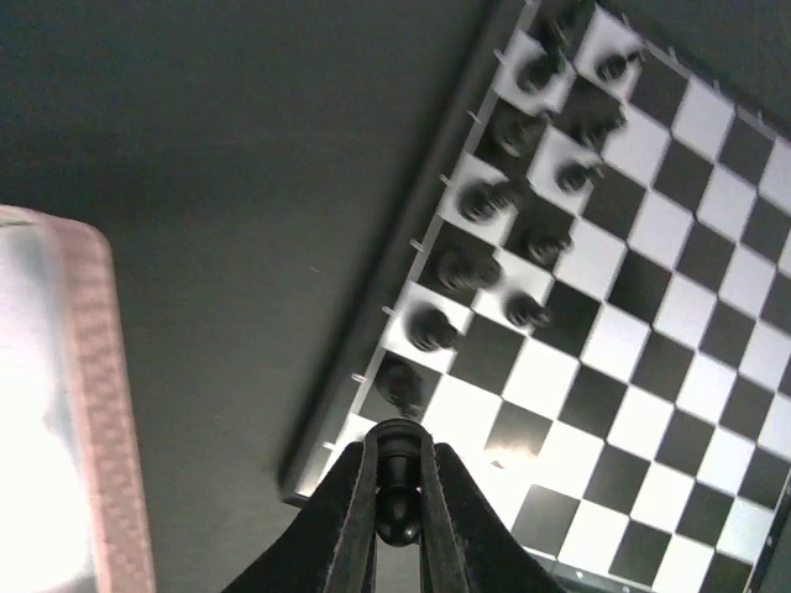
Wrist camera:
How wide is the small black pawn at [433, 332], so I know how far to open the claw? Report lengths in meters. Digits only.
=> 0.021
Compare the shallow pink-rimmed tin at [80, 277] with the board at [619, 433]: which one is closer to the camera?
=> shallow pink-rimmed tin
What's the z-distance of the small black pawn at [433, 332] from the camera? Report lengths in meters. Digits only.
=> 0.208
